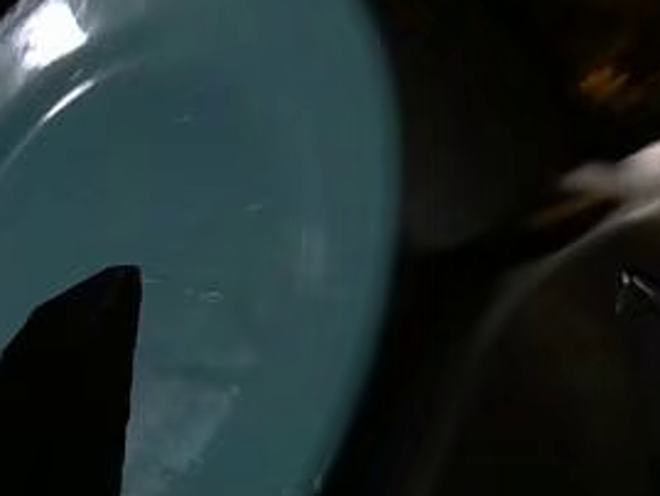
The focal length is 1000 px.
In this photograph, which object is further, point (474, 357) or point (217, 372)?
point (474, 357)

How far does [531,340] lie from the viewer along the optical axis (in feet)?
1.570

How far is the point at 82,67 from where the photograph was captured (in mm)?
268

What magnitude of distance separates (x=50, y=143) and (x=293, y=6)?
9.6cm

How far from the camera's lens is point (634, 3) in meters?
0.462

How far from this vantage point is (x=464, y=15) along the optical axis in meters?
0.457

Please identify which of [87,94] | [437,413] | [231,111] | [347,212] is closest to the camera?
[347,212]

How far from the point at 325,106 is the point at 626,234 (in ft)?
0.962

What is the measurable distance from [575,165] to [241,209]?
1.006 ft

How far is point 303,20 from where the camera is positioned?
0.211 metres

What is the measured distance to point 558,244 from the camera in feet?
1.574

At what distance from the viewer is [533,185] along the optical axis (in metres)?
0.478

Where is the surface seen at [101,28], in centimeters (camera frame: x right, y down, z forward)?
(-6.1, -5.9, 25.9)

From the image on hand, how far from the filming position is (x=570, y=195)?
48.0 centimetres

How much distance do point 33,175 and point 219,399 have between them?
110 mm

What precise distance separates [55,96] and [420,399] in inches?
9.42

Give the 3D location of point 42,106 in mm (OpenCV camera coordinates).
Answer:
(-82, -40, 276)

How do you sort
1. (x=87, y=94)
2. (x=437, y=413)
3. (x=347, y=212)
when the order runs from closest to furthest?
(x=347, y=212) → (x=87, y=94) → (x=437, y=413)

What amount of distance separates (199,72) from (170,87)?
0.037 feet

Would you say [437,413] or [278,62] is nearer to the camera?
[278,62]

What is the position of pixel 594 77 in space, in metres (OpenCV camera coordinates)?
(0.128, -0.083, 0.475)

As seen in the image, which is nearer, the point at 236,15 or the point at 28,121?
the point at 236,15

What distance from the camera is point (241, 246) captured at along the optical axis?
21.1 centimetres
